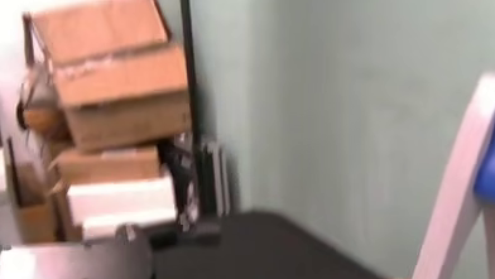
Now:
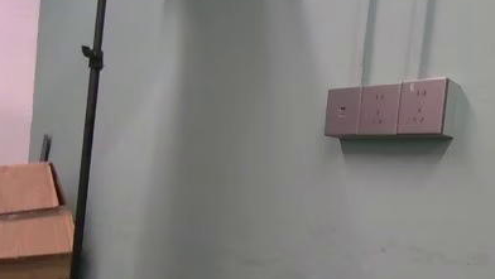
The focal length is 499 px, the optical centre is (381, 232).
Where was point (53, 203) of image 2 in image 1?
[162, 37]
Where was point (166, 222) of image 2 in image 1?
[272, 43]
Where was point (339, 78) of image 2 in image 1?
out of view
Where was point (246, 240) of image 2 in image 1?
[360, 51]
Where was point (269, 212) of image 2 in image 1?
[383, 13]
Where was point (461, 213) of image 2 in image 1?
out of view
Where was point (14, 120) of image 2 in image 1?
out of view
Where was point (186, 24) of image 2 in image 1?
out of view
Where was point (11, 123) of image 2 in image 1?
out of view
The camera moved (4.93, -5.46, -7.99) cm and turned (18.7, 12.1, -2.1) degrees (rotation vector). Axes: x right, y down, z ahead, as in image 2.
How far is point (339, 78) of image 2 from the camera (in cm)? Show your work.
In image 1: out of view, so can't triangulate
Estimated depth ≈ 95.6 cm
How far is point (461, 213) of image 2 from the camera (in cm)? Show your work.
In image 1: out of view, so can't triangulate
Estimated depth ≈ 76.9 cm
